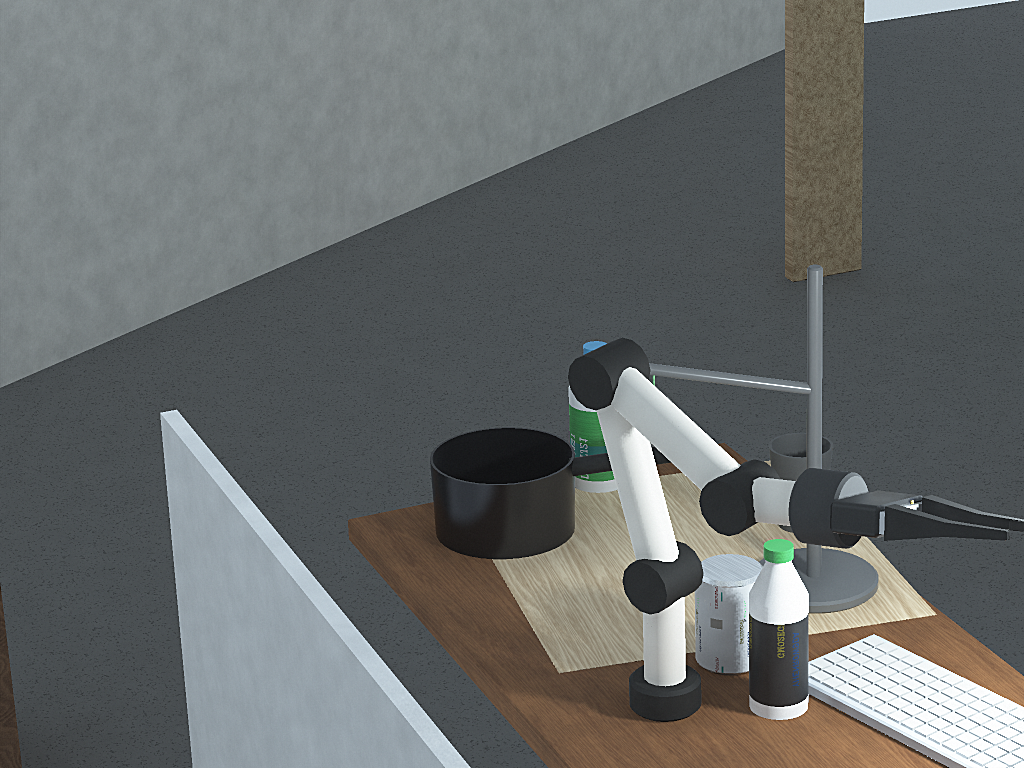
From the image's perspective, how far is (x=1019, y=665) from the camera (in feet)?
14.730

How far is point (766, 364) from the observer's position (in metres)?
5.750

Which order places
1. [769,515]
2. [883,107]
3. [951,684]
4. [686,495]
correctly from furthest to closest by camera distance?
[883,107] → [686,495] → [951,684] → [769,515]

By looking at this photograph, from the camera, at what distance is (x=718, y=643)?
2897 millimetres

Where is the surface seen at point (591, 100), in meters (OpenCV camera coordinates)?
(0.210, -0.749, 7.301)

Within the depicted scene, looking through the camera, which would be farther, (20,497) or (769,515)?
(20,497)

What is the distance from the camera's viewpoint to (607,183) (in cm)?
692.0

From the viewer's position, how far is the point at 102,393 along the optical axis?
5737 millimetres

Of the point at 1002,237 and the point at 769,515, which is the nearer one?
the point at 769,515

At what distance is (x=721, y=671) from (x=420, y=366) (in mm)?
2953

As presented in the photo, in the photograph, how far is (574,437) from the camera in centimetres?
334.8

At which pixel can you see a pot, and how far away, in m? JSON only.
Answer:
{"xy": [513, 506], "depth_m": 3.169}

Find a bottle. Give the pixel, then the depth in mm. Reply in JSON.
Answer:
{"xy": [778, 636], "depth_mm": 2786}

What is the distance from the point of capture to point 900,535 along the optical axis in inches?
98.84

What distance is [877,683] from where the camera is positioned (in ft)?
9.351

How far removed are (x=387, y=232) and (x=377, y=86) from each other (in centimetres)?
34.9

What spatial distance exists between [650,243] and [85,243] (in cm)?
136.6

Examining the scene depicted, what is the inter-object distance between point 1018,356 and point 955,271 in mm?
532

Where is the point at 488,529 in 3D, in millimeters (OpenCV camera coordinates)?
(-27, 167, 3182)
